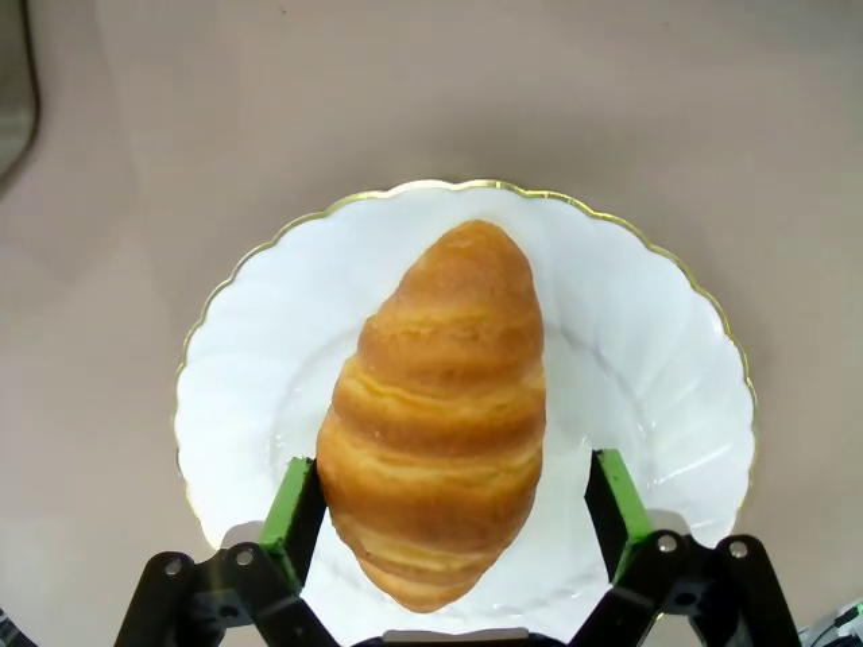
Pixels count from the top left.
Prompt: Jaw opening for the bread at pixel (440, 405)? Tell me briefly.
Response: The width of the bread at pixel (440, 405) is 6.0 cm.

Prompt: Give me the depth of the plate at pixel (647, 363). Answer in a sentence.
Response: Seen from the camera, the plate at pixel (647, 363) lies at a depth of 14.3 cm.

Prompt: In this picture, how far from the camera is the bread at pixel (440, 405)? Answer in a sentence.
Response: The distance between the lens and the bread at pixel (440, 405) is 11.9 cm.

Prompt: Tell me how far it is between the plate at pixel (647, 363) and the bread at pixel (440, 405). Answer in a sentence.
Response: A straight line from the plate at pixel (647, 363) to the bread at pixel (440, 405) would be 7.0 cm long.

